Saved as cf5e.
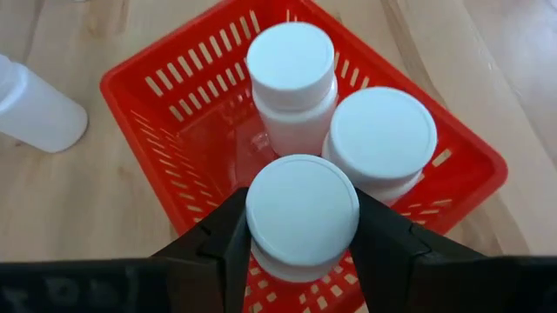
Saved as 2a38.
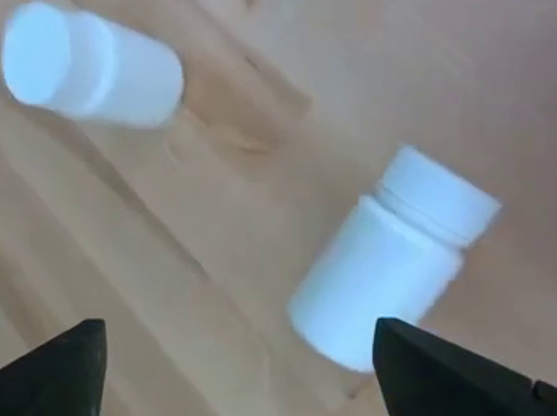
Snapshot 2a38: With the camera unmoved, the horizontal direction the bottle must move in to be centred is left.
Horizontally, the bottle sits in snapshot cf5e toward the left.
